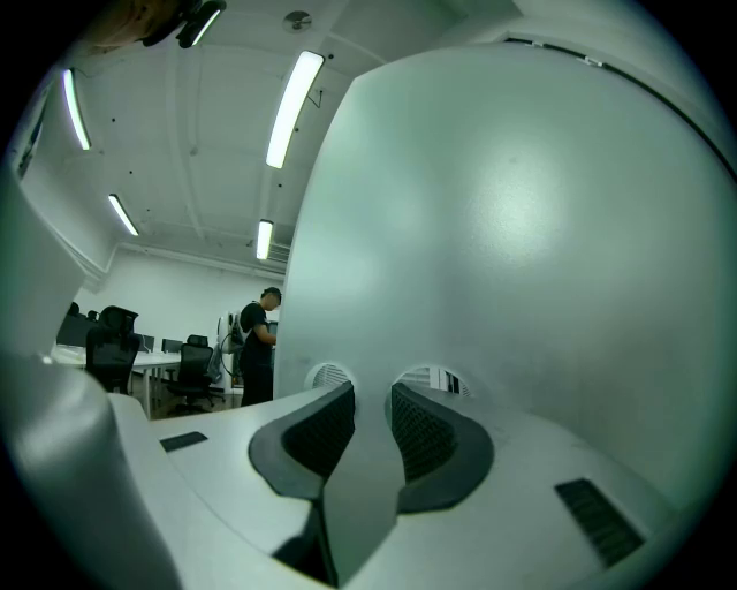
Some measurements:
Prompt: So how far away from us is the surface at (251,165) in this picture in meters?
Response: 2.03

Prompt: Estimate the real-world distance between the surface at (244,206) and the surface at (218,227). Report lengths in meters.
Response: 1.11

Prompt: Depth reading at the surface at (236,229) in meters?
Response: 3.33

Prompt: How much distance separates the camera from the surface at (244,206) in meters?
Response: 2.79

